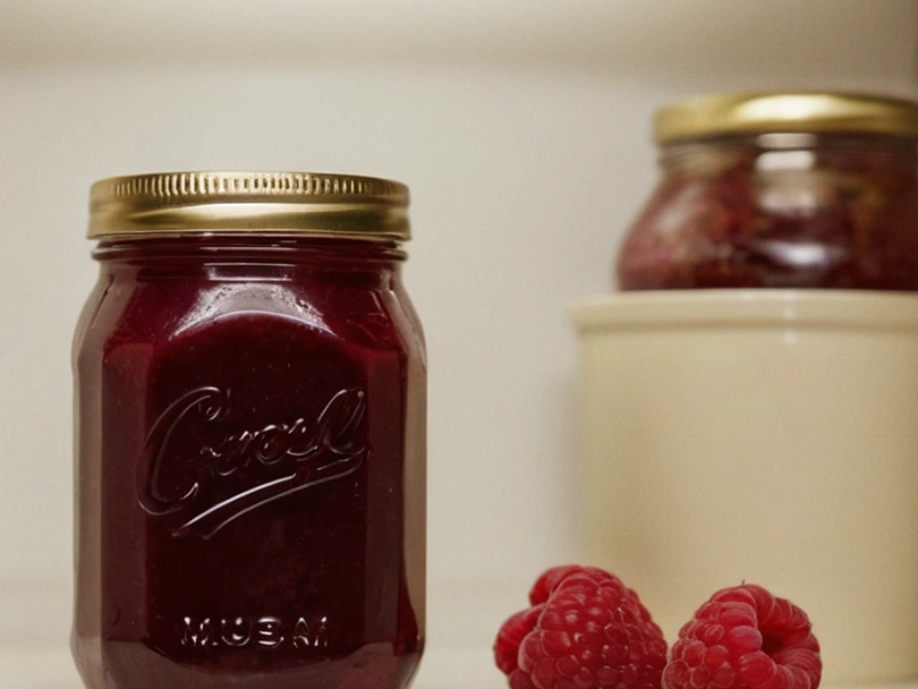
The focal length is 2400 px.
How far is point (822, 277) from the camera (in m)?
0.561
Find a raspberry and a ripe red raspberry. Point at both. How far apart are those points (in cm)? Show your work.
Raspberry: pixel (745, 657), depth ≈ 49.0 cm
Ripe red raspberry: pixel (587, 647), depth ≈ 50.1 cm
Offset in the image plane ≈ 3.1 cm
Depth offset = 50.1 - 49.0 = 1.1 cm
Straight-line distance = √(offset in the image plane² + depth offset²) = √(3.1² + 1.1²) = 3.3 cm
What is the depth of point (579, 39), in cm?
63.5
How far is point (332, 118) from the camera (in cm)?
63.1
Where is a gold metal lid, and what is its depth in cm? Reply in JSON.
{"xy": [249, 204], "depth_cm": 48.8}
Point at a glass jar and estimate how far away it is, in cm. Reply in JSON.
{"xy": [247, 450], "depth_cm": 48.8}
